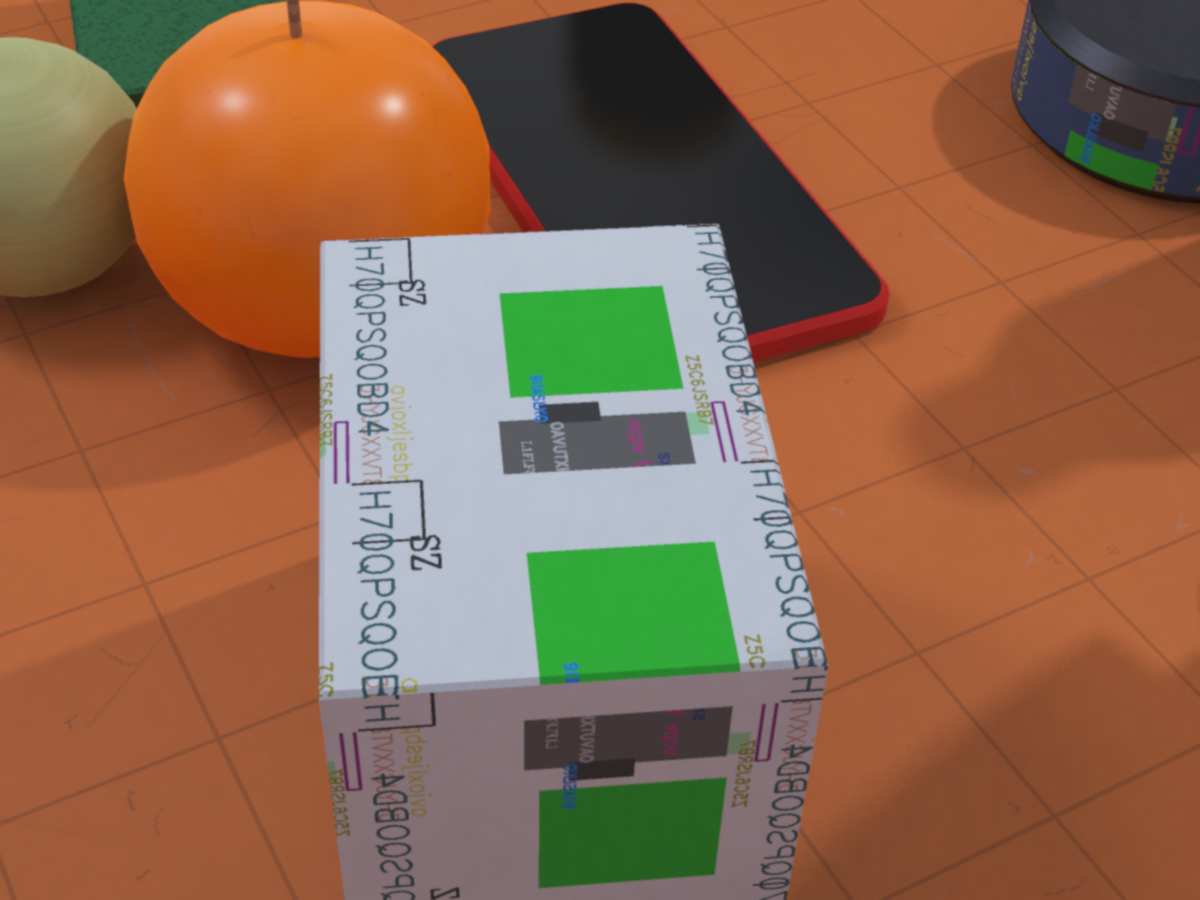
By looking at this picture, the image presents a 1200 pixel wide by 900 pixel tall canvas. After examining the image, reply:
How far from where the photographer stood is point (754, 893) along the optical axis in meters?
0.29

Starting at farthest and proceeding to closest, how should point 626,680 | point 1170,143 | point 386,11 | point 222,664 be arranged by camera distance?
point 386,11 > point 1170,143 > point 222,664 > point 626,680

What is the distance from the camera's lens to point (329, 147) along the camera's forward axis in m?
0.36

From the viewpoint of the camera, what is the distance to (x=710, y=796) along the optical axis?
27.0cm

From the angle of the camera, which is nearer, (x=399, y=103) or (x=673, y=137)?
(x=399, y=103)

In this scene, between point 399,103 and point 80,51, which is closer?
point 399,103

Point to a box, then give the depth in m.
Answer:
(556, 574), 0.261 m

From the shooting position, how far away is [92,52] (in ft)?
1.47

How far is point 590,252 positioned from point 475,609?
0.269ft

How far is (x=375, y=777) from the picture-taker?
0.26 m

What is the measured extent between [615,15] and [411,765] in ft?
0.96

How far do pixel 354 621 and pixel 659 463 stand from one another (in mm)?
54

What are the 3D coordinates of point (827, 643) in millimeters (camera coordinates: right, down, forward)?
(44, 37, 353)

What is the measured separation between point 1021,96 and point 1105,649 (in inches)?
6.99

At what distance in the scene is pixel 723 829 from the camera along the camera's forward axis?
277 mm

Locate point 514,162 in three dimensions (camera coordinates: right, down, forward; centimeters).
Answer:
(-2.1, -7.0, 44.9)

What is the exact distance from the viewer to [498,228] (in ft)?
1.45

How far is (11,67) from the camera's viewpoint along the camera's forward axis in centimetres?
38.6
